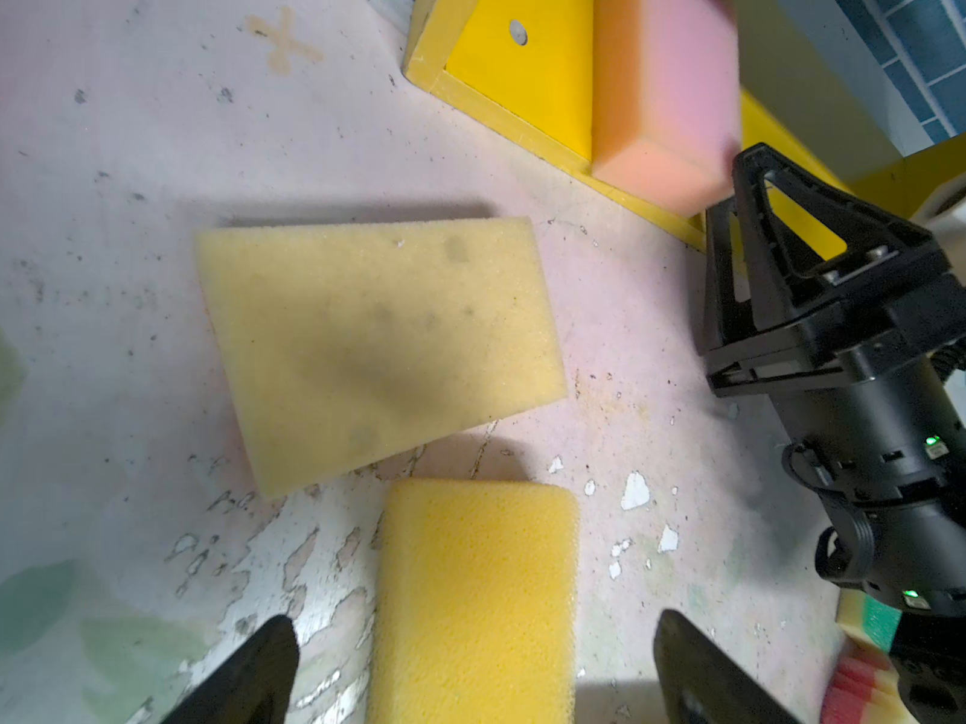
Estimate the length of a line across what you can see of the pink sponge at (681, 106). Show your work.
Physical size ≈ 7.1 cm
Edges: (594, 105), (739, 108)
Apparent size = √((739 − 594)² + (108 − 105)²) = 145 px
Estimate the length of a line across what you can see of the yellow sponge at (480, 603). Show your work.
Physical size ≈ 7.1 cm
Edges: (378, 601), (574, 606)
Apparent size = √((574 − 378)² + (606 − 601)²) = 196 px
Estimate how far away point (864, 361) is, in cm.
14.7
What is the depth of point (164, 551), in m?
0.117
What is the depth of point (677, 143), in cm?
17.8
